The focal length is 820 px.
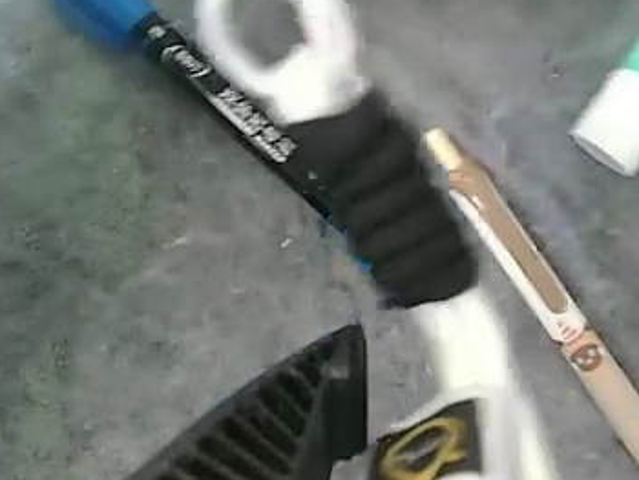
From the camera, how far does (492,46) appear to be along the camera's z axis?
0.224 meters

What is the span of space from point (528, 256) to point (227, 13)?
10.7 centimetres

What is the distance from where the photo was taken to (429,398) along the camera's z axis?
23.1 centimetres

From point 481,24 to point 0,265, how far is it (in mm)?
150

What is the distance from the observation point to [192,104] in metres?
0.236

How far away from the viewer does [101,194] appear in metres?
0.241

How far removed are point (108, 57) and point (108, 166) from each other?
3.0 cm

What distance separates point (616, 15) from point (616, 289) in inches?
3.02

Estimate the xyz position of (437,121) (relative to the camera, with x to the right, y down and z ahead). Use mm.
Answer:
(33, -33, 227)

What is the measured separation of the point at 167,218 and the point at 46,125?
42 millimetres

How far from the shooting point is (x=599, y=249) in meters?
0.223

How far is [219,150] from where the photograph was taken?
0.236 metres

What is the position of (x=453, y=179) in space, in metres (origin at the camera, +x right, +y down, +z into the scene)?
(0.037, -0.017, 0.223)

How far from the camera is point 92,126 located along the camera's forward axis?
0.791 feet

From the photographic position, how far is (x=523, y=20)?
0.223 m

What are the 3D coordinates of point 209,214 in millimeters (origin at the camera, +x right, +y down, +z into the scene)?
(-31, -7, 237)

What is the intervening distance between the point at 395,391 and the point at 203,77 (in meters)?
0.101

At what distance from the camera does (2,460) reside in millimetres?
248
